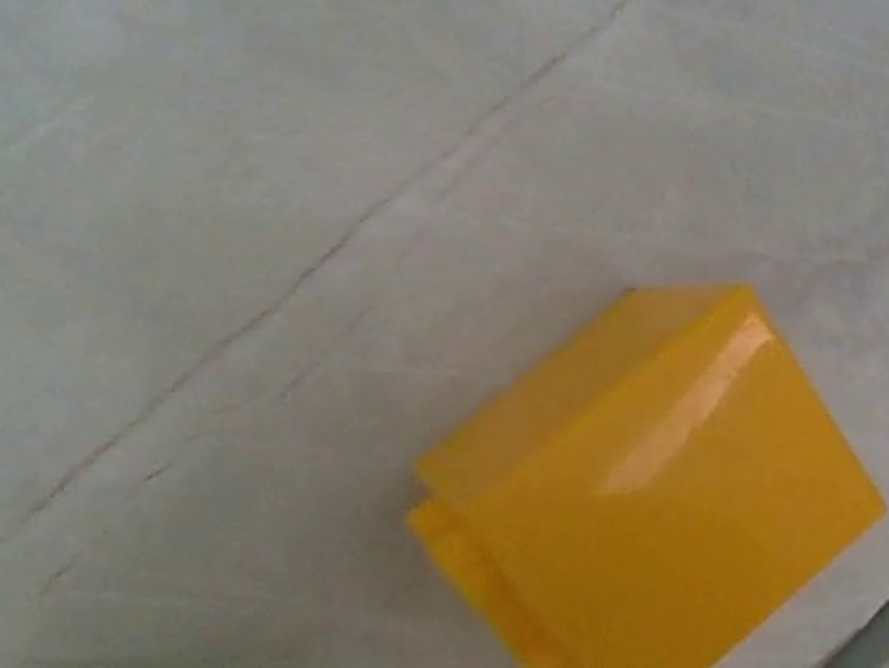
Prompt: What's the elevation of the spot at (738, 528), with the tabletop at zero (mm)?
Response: about 32 mm

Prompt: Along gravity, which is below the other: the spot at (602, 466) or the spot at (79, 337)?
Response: the spot at (79, 337)

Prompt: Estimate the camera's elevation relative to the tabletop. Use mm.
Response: about 122 mm

